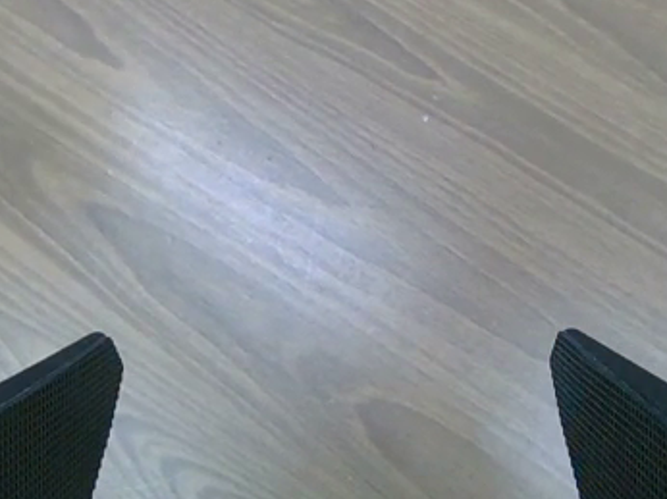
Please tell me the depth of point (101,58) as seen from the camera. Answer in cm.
38.0
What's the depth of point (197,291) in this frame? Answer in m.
0.343
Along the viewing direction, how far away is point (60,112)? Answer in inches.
14.8
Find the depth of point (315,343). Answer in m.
0.329
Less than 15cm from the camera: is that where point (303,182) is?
No
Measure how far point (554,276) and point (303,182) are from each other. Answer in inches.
4.7
